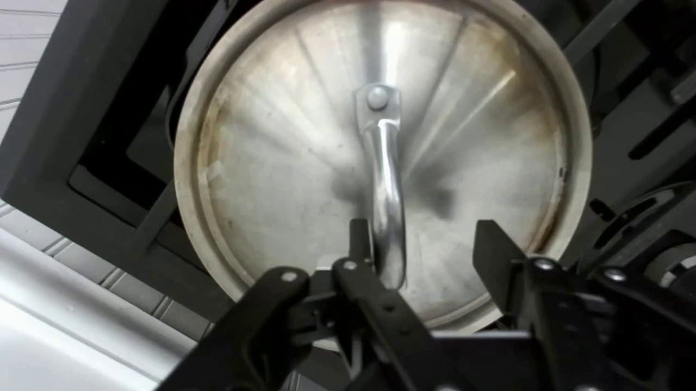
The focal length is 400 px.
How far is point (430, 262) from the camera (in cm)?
19.8
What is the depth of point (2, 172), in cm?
19.5
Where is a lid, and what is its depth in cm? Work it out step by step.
Location: (282, 162)
Endpoints: (174, 166), (590, 166)
Apparent size = 590 - 174 = 416 px
Physical size ≈ 18.9 cm
Distance from the camera = focal length · physical size / apparent size = 400 · 18.9 / 416 = 18.2 cm
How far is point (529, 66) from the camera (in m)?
0.17
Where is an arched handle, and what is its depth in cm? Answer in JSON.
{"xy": [387, 196], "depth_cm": 14.3}
